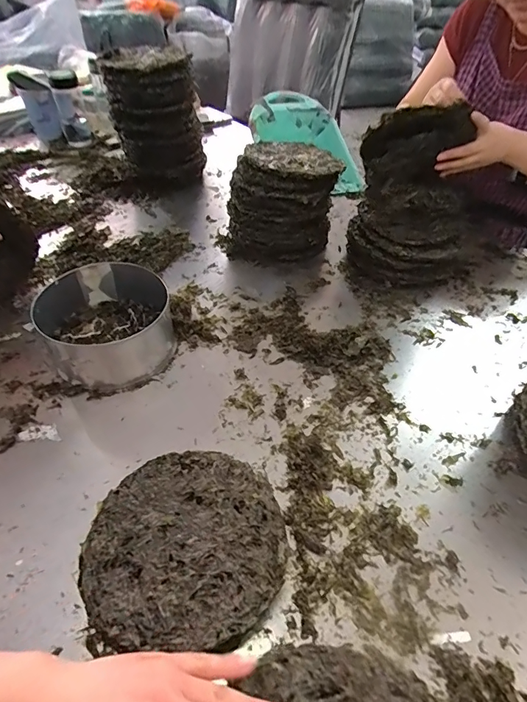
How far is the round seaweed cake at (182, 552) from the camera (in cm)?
43.3
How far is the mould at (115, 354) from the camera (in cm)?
62.7
